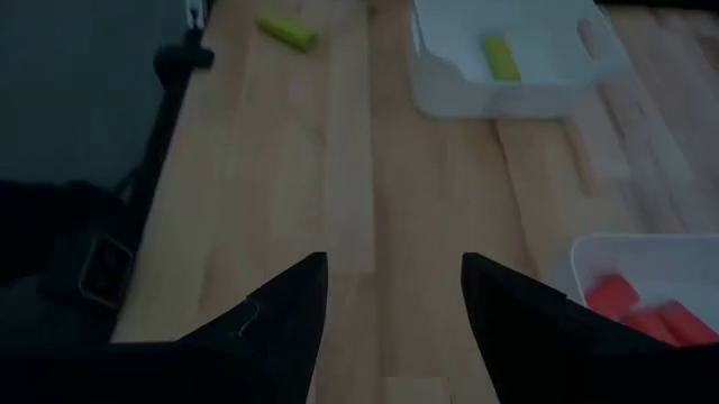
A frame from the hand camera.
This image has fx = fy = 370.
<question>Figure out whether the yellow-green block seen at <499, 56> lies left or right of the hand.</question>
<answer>Right.</answer>
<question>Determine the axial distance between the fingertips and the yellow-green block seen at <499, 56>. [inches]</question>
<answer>14.5 inches.</answer>
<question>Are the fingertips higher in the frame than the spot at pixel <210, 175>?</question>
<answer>No.</answer>
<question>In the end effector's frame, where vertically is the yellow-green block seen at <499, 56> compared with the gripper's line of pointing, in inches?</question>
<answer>Up: 2.7 inches.</answer>
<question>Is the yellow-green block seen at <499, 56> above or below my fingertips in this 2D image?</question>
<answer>Above.</answer>
